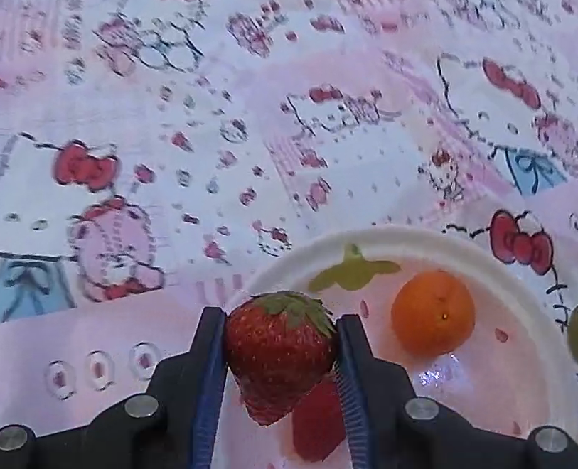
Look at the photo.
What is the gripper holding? A strawberry
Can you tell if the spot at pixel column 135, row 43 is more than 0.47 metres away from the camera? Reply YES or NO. NO
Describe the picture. A gripper holds a strawberry over a pale plate with a round orange item and a red item on it, all on a patterned pink and white cloth.
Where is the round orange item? The round orange item is on the plate.
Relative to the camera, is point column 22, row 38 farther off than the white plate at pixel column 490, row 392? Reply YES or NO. YES
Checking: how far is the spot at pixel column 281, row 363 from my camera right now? About 0.105 metres.
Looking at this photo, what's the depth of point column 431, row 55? Point column 431, row 55 sits about 0.324 metres away.
